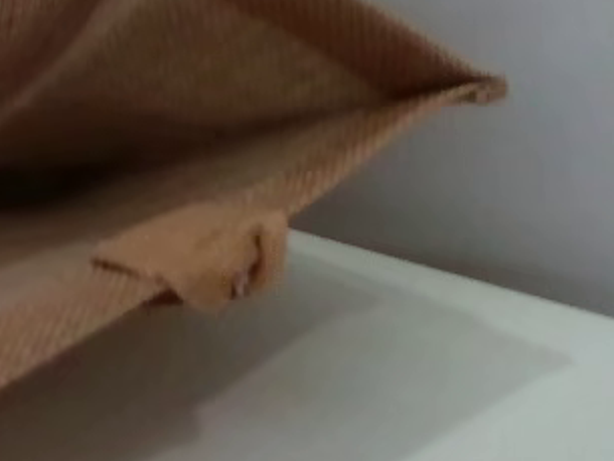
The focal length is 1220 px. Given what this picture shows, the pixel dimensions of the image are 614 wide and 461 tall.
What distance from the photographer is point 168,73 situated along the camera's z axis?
393 mm

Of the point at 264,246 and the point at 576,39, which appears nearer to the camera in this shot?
the point at 264,246

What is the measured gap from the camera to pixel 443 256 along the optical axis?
19.83 inches

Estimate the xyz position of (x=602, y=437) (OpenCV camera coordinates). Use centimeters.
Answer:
(8.4, 6.0, 35.5)

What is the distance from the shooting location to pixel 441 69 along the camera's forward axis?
0.373 meters

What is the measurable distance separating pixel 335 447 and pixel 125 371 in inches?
3.44

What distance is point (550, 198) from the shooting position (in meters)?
0.461

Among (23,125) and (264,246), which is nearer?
(264,246)

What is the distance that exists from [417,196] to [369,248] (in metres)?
0.040

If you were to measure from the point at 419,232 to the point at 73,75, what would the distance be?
17.0 centimetres

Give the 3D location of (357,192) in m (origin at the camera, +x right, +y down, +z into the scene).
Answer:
(0.021, -0.016, 0.520)

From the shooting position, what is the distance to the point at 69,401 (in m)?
0.393

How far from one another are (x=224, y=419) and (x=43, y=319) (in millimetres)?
91

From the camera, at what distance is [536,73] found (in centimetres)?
44.7

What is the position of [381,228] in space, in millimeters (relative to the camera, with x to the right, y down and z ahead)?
(31, -1, 519)

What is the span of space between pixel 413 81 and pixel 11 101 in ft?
0.467

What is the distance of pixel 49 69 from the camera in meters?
0.412

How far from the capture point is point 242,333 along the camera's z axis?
428mm

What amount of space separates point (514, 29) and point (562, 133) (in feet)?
0.136

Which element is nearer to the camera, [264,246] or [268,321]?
[264,246]

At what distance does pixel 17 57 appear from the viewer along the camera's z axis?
40.7cm
